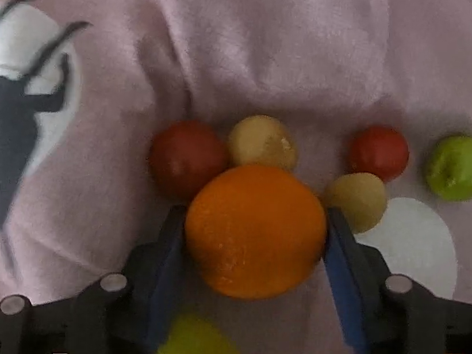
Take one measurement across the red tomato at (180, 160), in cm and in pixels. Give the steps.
Real size ~ 2.9 cm
Edges: (154, 184), (214, 130)
Size in pixels = sqrt((214 - 154)**2 + (184 - 130)**2) = 81 px
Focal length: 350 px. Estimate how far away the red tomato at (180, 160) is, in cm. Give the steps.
Depth = focal length * real size / size in pixels = 350 * 2.9 / 81 = 12.5 cm
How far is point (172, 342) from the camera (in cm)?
8.6
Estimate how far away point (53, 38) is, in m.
0.104
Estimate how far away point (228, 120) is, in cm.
13.2
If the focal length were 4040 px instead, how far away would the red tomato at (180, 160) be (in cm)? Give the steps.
Depth = focal length * real size / size in pixels = 4040 * 2.9 / 81 = 144.6 cm
